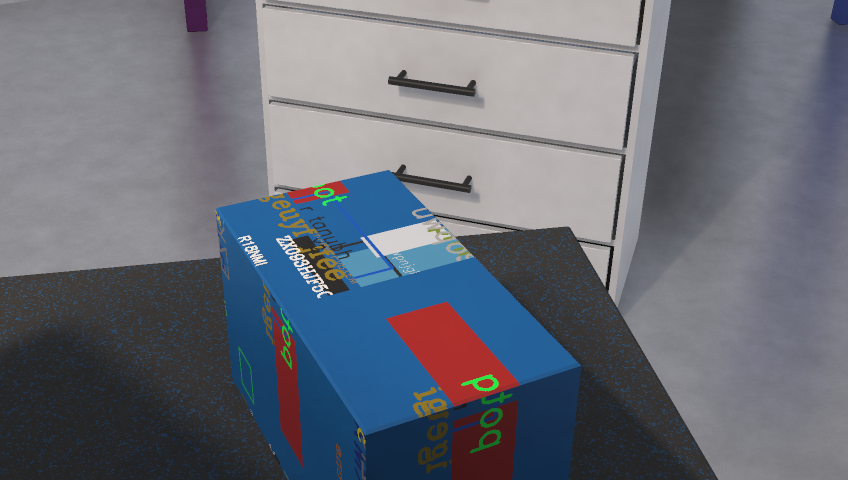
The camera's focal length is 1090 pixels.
The Euclidean distance from the surface at [291, 473] to the box at [386, 343] measures 79 millimetres.
The Euclidean distance from the surface at [91, 127] to the surface at [572, 399] measures 1928 millimetres.
The Euclidean distance from the surface at [307, 334] to the surface at [23, 290] measures 206 millimetres.
The Euclidean distance from the surface at [256, 309] to the surface at [422, 416] measures 92 millimetres.
From the camera, the surface at [291, 473] is more distant than the surface at [572, 399] by 53 millimetres.
The front-to-back separation from the surface at [422, 416] back to the surface at [256, 309] is 70 millimetres.
Measured from the camera, the closer of the surface at [307, 334] and the surface at [23, 290] is the surface at [307, 334].
Checking the surface at [91, 127] against the box at [386, 343], the one with less depth is the box at [386, 343].
